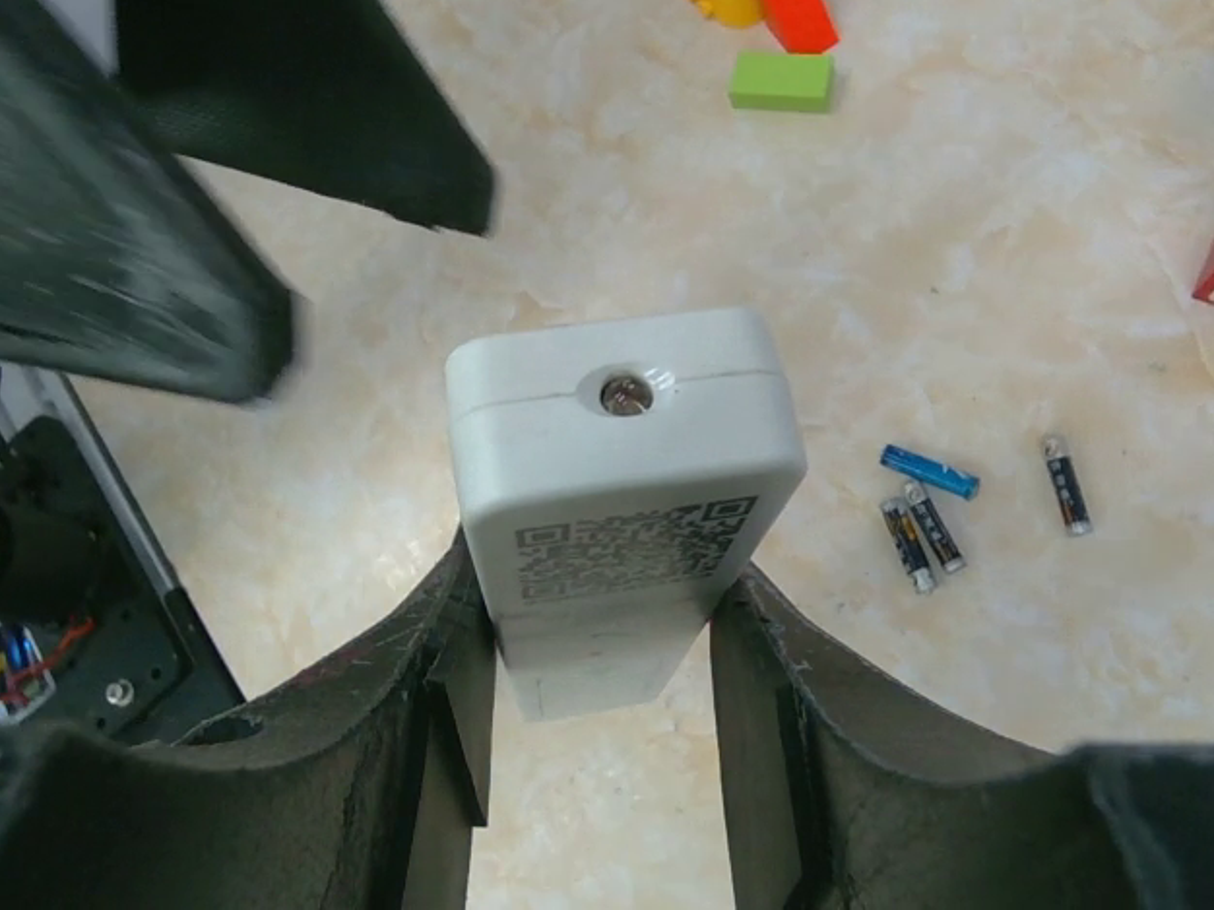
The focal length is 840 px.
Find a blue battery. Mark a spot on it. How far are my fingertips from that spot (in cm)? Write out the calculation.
Where the fingertips would meet: pixel (606, 566), depth ≈ 14.9 cm
Blue battery: pixel (904, 462), depth ≈ 37.4 cm
Forward = object depth - fingertip depth = 37.4 - 14.9 = 22.5 cm
Right of the fingertips ≈ 12.7 cm
Down from the fingertips ≈ -1.5 cm
Total distance = sqrt(forward^2 + right^2 + down^2) = sqrt(22.5^2 + 12.7^2 + (-1.5)^2) = 25.9 cm
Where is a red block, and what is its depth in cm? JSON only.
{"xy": [790, 26], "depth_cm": 43.6}
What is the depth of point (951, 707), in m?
0.354
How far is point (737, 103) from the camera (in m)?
0.445
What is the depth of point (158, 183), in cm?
8.2
